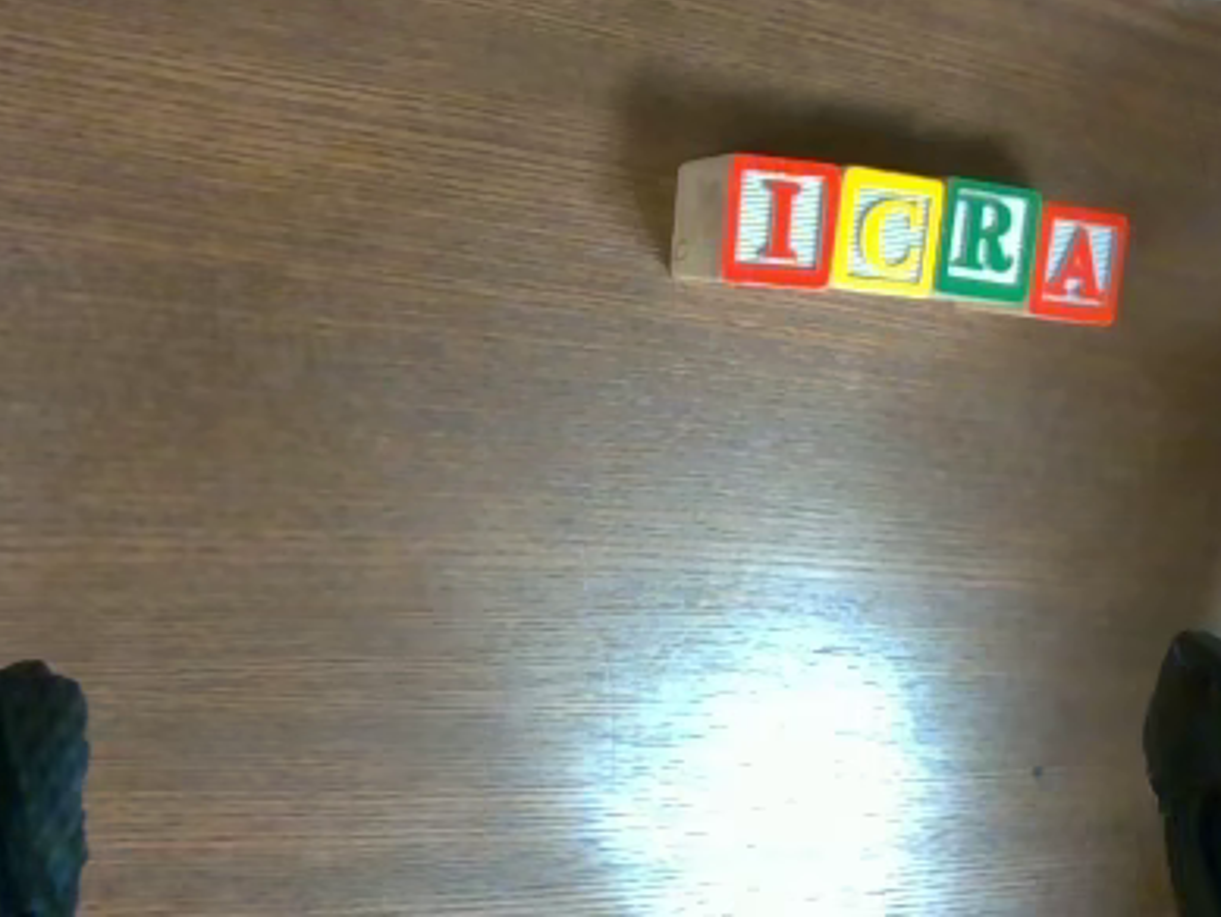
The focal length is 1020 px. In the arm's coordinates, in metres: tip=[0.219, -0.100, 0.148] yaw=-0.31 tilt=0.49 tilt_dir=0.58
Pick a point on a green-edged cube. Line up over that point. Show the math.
Green-edged cube: pixel (993, 211)
Spot straight below the gripper: (373, 438)
Offset right in the image ≈ 0.154 m
Offset up in the image ≈ 0.057 m
Image right, in the arm's axes = (cos(yaw), sin(yaw)) = (cos(-0.31), sin(-0.31)) = (0.952, -0.305)
Image up, in the arm's axes = (-sin(yaw), cos(yaw)) = (0.305, 0.952)
Move = offset right * image right + offset up * image up = 0.154 * (0.952, -0.305) + 0.057 * (0.305, 0.952) = (0.164, 0.007) m
New position = tip + move = (0.219, -0.100) + (0.164, 0.007) = (0.383, -0.093) m
Length of the move = sqrt(0.164^2 + 0.007^2) = 0.164 m
Lined up before the move (within 0.02 m)? 0.164 >= 0.02, so no
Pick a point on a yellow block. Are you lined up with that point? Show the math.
Yellow block: pixel (886, 221)
Spot straight below the gripper: (373, 438)
Offset right in the image ≈ 0.122 m
Offset up in the image ≈ 0.054 m
Image right, in the arm's axes = (cos(yaw), sin(yaw)) = (cos(-0.31), sin(-0.31)) = (0.952, -0.305)
Image up, in the arm's axes = (-sin(yaw), cos(yaw)) = (0.305, 0.952)
Move = offset right * image right + offset up * image up = 0.122 * (0.952, -0.305) + 0.054 * (0.305, 0.952) = (0.133, 0.014) m
New position = tip + move = (0.219, -0.100) + (0.133, 0.014) = (0.352, -0.086) m
Length of the move = sqrt(0.133^2 + 0.014^2) = 0.134 m
Lined up (within 0.02 m)? 0.134 >= 0.02, so no
